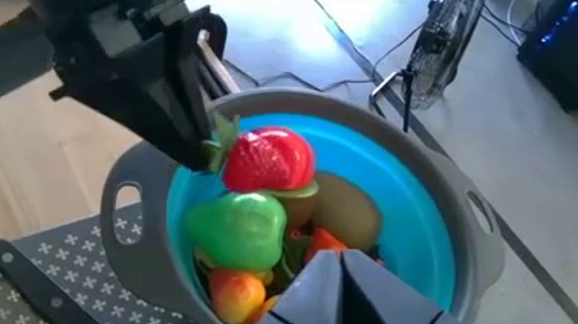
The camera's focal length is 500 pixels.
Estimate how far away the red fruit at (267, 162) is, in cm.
32.8
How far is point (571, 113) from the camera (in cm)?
264.4
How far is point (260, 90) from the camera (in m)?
0.329
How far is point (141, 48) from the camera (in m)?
0.215
